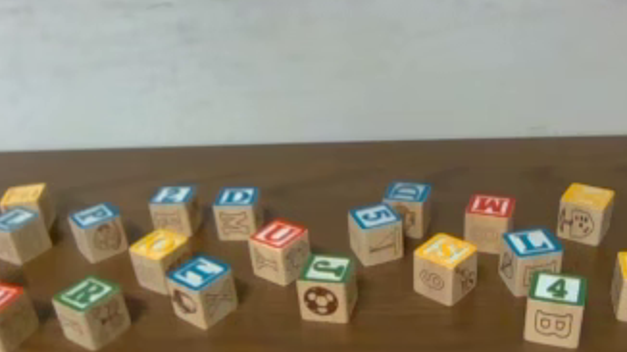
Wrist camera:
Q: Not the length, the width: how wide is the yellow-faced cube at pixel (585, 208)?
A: 34 millimeters
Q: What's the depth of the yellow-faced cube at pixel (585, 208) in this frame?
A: 430 millimeters
